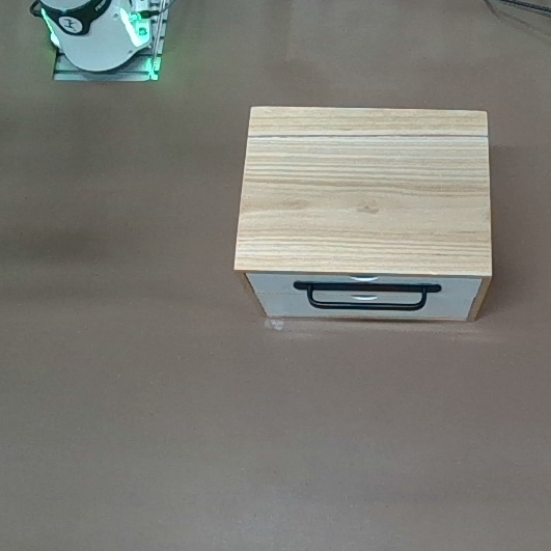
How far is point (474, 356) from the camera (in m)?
1.091
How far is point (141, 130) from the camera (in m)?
1.232
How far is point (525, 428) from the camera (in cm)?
105.2
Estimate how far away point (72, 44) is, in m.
1.226
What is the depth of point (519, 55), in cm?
128.0
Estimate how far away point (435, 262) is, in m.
0.911
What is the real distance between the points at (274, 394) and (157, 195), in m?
0.419
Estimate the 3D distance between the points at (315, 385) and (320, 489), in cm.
16.0
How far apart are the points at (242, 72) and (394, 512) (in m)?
0.839
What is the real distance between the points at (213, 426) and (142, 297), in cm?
25.3
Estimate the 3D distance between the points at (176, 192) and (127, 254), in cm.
14.0
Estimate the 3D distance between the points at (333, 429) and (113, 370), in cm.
36.6
